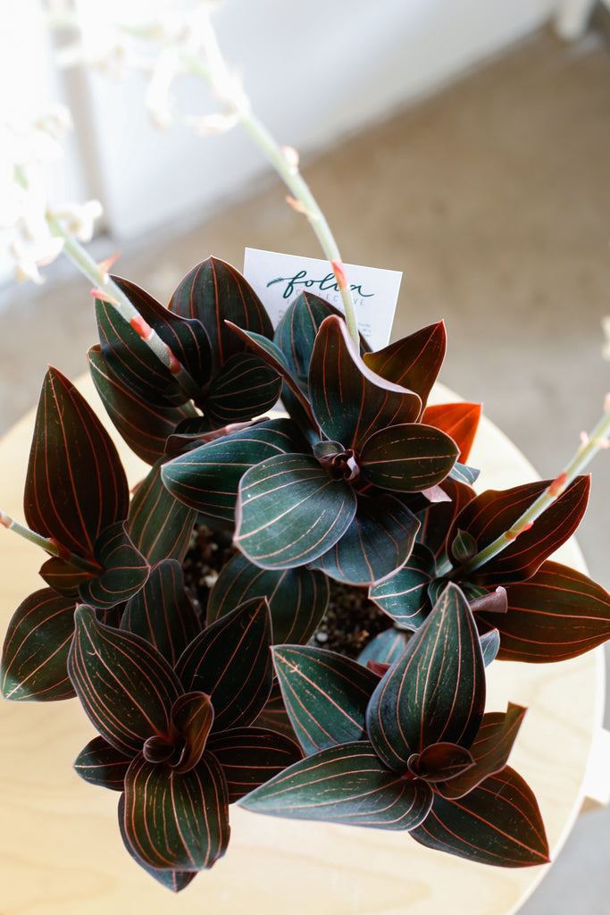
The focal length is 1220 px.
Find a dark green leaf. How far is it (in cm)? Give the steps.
Pixel: (344, 791)
Opposite edges: (243, 798), (430, 794)
Apparent size = √((430 - 243)² + (798 - 794)²) = 187 px
Real size ≈ 6.0 cm
Distance from the camera = focal length × real size / apparent size = 1220 × 6.0 / 187 = 39.1 cm
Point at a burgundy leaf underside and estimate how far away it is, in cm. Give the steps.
Pixel: (71, 471)
Opposite edges: (54, 369), (84, 556)
Apparent size = √((84 - 54)² + (556 - 369)²) = 189 px
Real size ≈ 6.8 cm
Distance from the camera = focal length × real size / apparent size = 1220 × 6.8 / 189 = 43.9 cm
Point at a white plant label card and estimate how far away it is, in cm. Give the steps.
Pixel: (321, 282)
Opposite edges: (243, 266), (395, 308)
Apparent size = √((395 - 243)² + (308 - 266)²) = 158 px
Real size ≈ 5.8 cm
Distance from the camera = focal length × real size / apparent size = 1220 × 5.8 / 158 = 44.8 cm
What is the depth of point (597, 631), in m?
0.417
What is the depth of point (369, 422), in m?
0.415
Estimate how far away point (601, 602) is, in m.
0.417
